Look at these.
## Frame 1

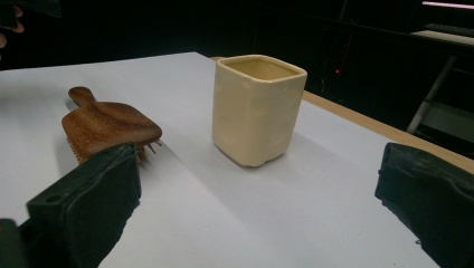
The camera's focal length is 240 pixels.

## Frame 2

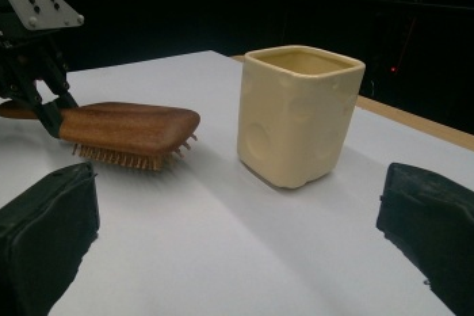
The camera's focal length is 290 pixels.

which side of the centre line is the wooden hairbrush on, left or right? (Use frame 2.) Left.
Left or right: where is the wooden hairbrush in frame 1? Left.
